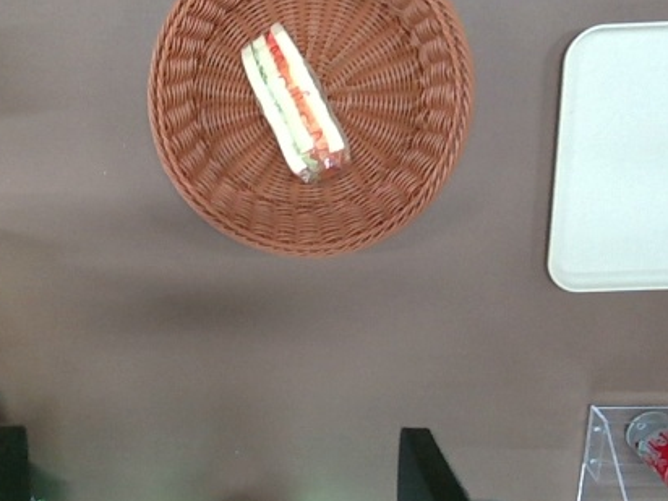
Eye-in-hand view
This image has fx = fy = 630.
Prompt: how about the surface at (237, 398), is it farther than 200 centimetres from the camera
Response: no

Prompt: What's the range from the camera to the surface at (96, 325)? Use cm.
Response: It's roughly 67.9 centimetres from the lens.

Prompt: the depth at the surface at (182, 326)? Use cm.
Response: That's 68.5 centimetres.

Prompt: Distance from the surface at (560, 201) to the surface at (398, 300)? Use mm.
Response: Roughly 192 millimetres.

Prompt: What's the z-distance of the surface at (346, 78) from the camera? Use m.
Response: The surface at (346, 78) sits about 0.603 metres away.

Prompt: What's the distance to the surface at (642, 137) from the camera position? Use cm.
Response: The depth is 64.8 centimetres.

